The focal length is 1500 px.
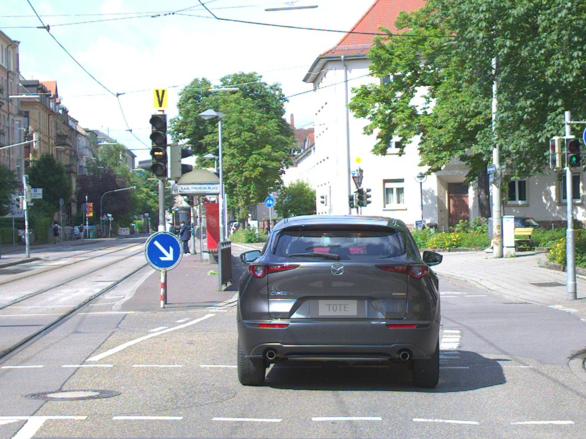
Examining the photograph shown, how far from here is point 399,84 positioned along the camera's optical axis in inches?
3021

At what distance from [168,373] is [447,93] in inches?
2357

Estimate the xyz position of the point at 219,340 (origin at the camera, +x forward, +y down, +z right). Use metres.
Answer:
(18.38, 1.48, -0.90)

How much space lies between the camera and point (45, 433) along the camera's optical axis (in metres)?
10.4

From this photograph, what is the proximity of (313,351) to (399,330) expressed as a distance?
74cm

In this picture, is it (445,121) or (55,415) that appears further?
(445,121)

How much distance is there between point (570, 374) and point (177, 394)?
13.4 ft

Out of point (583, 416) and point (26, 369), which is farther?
point (26, 369)

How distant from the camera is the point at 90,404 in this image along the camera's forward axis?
1201cm

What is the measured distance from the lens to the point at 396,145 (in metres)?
74.4

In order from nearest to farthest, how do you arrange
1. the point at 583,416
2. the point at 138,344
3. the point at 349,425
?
the point at 349,425
the point at 583,416
the point at 138,344

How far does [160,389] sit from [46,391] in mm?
983

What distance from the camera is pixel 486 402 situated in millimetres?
12320

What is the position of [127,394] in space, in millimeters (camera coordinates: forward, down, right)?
(12621, 1460, -1392)

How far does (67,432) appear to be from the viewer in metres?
10.5

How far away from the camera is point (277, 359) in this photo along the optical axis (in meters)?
12.5

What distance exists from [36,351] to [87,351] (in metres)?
0.59

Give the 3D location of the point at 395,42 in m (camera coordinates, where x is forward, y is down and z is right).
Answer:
(72.36, -8.52, 4.96)

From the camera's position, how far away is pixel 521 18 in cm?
3216

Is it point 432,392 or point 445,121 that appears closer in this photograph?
point 432,392

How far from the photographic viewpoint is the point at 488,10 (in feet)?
108

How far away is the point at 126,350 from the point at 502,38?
724 inches

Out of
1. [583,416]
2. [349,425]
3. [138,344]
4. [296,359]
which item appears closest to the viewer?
[349,425]
